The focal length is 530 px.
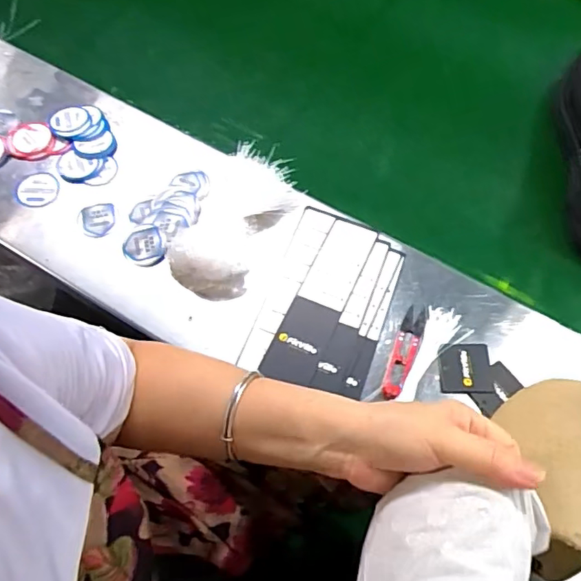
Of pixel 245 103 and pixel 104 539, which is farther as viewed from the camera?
pixel 245 103

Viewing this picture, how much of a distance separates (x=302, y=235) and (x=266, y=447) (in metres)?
0.278

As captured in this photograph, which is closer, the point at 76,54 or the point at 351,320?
the point at 351,320

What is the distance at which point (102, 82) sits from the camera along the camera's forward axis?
735 millimetres

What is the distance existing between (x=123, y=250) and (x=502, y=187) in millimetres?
452

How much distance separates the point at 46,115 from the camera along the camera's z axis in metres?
0.666

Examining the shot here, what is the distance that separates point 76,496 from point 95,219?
37.2cm

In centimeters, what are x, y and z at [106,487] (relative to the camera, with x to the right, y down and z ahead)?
(-11.1, 11.8, 32.2)

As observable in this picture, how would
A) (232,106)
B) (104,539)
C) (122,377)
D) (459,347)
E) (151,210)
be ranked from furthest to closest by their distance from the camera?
(232,106) > (151,210) > (459,347) > (122,377) > (104,539)

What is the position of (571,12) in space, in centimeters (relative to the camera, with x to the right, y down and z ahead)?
(41.4, -40.9, 78.7)

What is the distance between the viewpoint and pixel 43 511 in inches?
11.20

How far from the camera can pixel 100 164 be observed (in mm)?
635

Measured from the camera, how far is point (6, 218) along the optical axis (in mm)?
603

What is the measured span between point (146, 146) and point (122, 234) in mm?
139

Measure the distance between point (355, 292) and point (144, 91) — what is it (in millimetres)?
421

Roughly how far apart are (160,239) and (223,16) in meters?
0.395

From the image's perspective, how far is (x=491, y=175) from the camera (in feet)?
2.160

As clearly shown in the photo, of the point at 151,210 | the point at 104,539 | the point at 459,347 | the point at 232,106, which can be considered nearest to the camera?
the point at 104,539

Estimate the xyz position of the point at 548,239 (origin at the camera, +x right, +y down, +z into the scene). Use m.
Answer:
(0.302, -0.060, 0.627)

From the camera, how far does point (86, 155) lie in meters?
0.638

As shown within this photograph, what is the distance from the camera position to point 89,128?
2.145 ft

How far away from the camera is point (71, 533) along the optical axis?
11.71 inches

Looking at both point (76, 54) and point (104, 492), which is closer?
point (104, 492)
